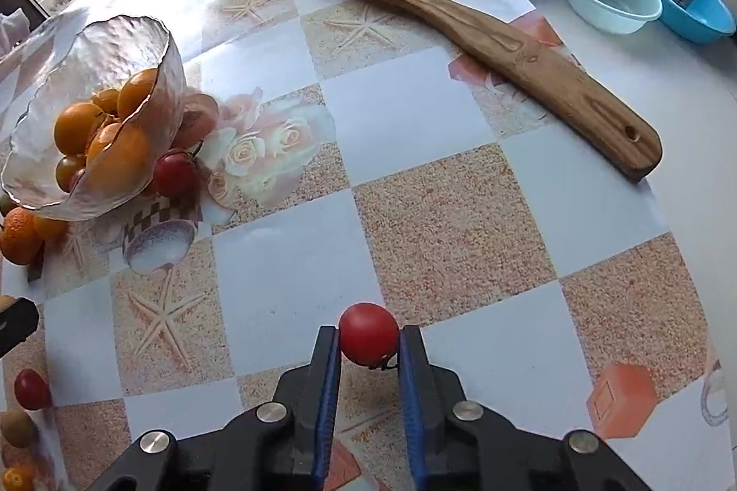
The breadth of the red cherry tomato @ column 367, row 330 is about 18 millimeters.
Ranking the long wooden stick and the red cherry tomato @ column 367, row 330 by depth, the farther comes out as the long wooden stick.
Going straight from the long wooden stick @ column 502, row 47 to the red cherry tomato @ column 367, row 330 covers 141 millimeters.
